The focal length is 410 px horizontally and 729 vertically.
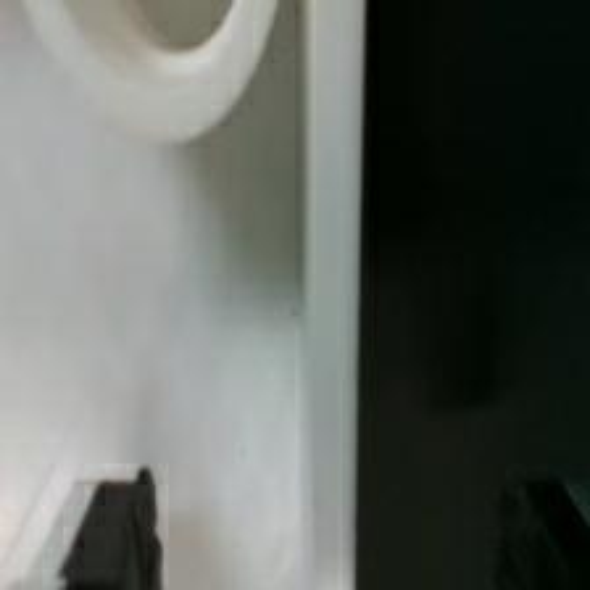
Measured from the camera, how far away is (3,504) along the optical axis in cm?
11.0

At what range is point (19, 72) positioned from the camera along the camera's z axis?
0.300 ft

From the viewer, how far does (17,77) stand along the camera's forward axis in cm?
9.2
